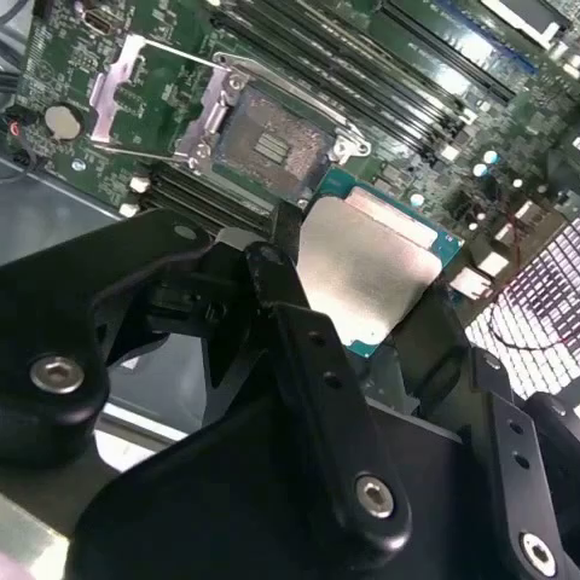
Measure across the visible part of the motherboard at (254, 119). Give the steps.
Real size ≈ 32.4 cm
Opposite edges: (30, 119), (578, 119)
Size in the image = 578 - 30 = 548 px
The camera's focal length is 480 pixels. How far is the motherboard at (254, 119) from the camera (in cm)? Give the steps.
Distance = focal length * real size / size in the image = 480 * 32.4 / 548 = 28.4 cm
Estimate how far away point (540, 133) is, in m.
0.282
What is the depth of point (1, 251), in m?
0.243
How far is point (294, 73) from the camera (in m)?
0.266
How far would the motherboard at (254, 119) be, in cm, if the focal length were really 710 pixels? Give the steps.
Distance = focal length * real size / size in the image = 710 * 32.4 / 548 = 42.0 cm
